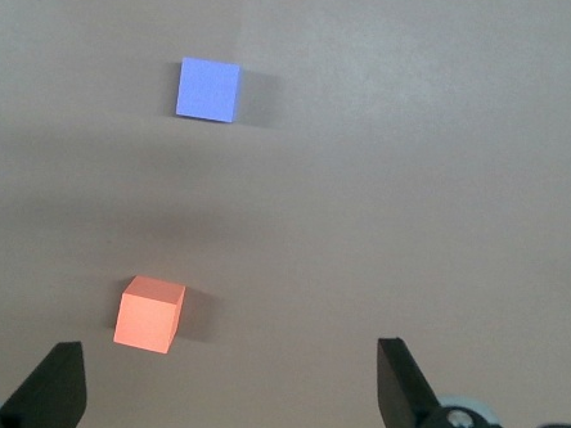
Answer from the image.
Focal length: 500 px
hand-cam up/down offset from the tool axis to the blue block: up 101 millimeters
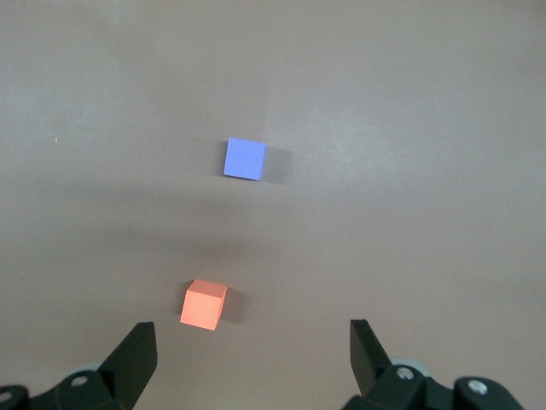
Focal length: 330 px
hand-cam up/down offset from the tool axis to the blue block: up 95 millimeters
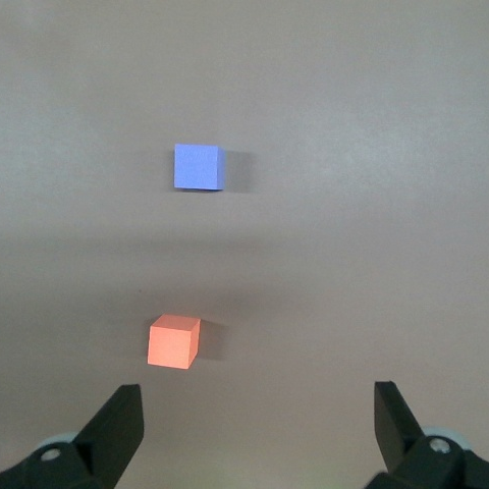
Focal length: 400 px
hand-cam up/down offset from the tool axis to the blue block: up 119 millimeters
